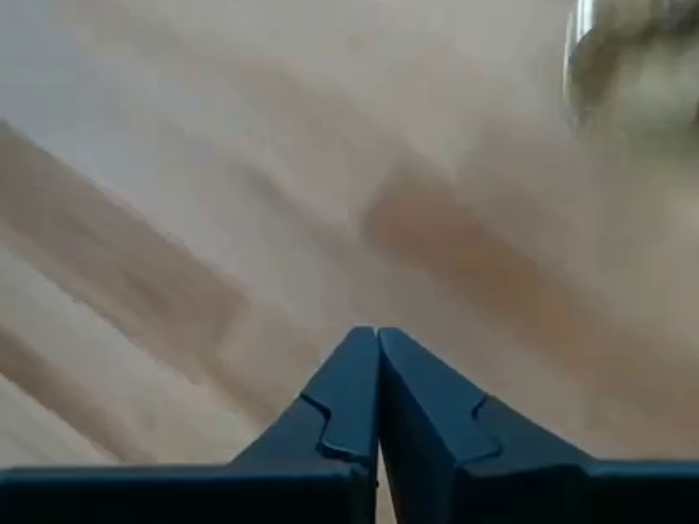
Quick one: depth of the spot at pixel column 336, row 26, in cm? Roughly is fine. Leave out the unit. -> 24
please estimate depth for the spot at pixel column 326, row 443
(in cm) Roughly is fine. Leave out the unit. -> 6
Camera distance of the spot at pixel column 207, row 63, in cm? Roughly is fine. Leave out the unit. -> 24
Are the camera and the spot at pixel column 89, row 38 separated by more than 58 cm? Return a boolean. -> False
